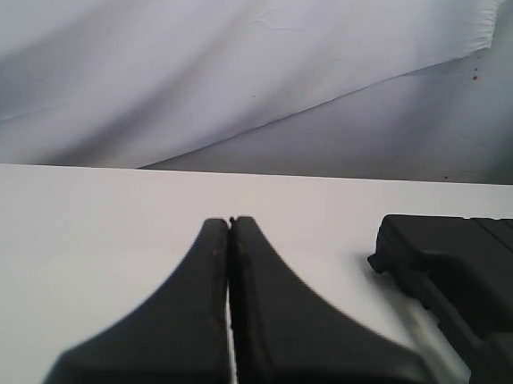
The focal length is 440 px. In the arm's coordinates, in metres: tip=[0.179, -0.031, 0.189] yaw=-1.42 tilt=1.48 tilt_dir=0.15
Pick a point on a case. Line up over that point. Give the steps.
Case: at (450, 259)
Going straight down, the gripper lands: below the image
Error right in the image ≈ 0.240 m
Error up in the image ≈ 0.255 m
Image right, in the arm's axes = (cos(yaw), sin(yaw)) = (cos(-1.42), sin(-1.42)) = (0.150, -0.989)
Image up, in the arm's axes = (-sin(yaw), cos(yaw)) = (0.989, 0.150)
Move = error right · image right + error up · image up = 0.240 · (0.150, -0.989) + 0.255 · (0.989, 0.150) = (0.288, -0.199) m
Goal = tip + move = (0.179, -0.031) + (0.288, -0.199) = (0.467, -0.230) m
Length of the move = √(0.288² + (-0.199)²) = 0.350 m
Lined up to begin with (within 0.02 m)? 0.350 ≥ 0.02, so no
